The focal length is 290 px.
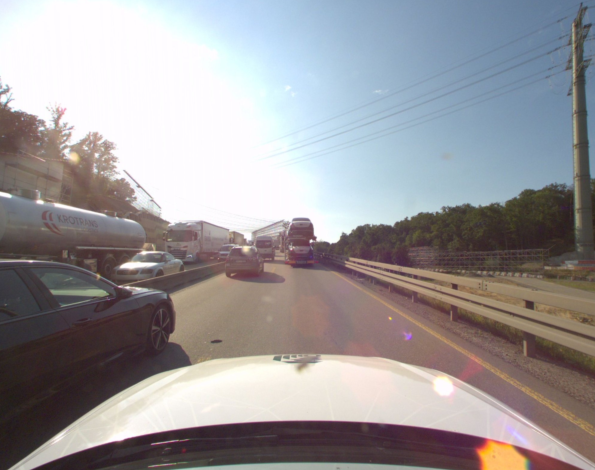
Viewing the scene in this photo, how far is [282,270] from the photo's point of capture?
18.5 meters

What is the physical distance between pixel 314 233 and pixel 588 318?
31525 mm

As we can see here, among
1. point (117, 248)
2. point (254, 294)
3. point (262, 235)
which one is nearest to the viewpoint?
point (254, 294)

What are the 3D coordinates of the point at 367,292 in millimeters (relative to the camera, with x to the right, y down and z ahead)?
(2273, 1858, 9425)

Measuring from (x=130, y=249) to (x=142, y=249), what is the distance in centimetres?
223

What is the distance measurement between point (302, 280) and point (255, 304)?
220 inches

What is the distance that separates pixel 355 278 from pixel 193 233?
648 inches

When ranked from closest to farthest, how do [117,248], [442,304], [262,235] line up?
[442,304] → [117,248] → [262,235]

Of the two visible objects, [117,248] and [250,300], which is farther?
[117,248]

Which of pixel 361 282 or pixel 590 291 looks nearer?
pixel 361 282

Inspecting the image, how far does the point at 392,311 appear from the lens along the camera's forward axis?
6.64m

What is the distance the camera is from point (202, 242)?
1092 inches

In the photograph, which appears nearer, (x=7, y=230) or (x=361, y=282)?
(x=7, y=230)

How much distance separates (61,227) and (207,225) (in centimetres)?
1889

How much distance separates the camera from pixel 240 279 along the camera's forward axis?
45.5 feet

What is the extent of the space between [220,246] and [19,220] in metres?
26.1

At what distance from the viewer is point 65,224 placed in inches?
432

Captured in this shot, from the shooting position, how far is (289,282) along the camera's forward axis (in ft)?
40.2

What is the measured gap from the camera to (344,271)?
18.1 metres

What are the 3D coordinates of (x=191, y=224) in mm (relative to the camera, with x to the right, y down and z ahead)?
(-9297, -853, 25429)

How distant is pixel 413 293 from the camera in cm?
822

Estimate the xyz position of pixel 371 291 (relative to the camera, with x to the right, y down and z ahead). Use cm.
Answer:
(245, 186, 960)

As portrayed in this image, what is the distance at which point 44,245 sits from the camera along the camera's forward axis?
10266 millimetres
